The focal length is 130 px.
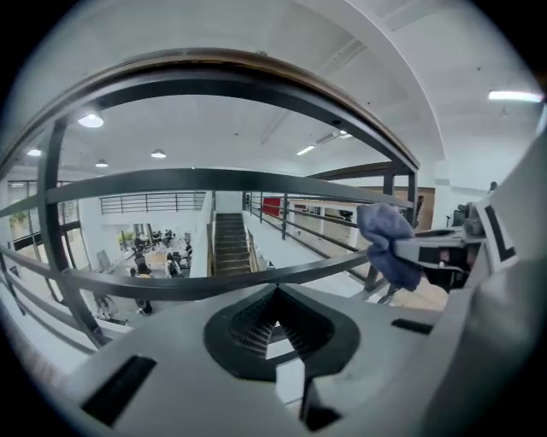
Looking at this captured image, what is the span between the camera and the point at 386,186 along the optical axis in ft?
2.076

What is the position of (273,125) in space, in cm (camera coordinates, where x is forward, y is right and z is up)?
(406.1, -13.1, 347.5)

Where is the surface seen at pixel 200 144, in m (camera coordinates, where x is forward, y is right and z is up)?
(4.927, -3.496, 3.493)

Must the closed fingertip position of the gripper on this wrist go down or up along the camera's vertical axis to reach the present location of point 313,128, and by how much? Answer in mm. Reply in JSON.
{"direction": "up", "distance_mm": 3493}

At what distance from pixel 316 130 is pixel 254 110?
2.379m

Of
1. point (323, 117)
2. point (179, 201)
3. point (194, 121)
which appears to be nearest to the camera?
point (323, 117)

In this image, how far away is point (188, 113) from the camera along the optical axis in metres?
3.164

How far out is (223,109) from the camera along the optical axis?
3.309m

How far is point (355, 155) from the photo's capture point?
4.514m

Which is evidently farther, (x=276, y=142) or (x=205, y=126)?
(x=276, y=142)

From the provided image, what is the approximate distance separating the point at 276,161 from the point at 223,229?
4.328 m

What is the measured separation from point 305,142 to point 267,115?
92.81 inches

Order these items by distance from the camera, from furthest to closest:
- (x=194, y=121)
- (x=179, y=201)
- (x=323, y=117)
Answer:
(x=179, y=201), (x=194, y=121), (x=323, y=117)

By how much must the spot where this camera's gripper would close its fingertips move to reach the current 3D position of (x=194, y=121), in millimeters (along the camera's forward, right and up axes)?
(3568, -3111, 3802)

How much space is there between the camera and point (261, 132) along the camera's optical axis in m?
4.878

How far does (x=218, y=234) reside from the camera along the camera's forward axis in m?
5.012

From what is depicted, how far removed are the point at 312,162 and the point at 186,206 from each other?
7.186m

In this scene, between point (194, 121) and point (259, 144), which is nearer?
point (194, 121)

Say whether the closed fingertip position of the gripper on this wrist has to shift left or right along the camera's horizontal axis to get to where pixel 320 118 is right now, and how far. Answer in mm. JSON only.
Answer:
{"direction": "right", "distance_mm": 95}

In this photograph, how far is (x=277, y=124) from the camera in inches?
156.97

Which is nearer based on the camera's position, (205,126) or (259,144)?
(205,126)

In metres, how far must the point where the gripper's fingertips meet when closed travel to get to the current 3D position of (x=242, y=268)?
4.587

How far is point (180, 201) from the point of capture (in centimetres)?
537.6

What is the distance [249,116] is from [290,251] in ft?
15.521

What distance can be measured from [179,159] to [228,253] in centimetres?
495.6

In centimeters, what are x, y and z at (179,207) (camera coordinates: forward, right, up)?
(540.3, -468.9, 61.8)

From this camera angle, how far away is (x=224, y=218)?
5701 mm
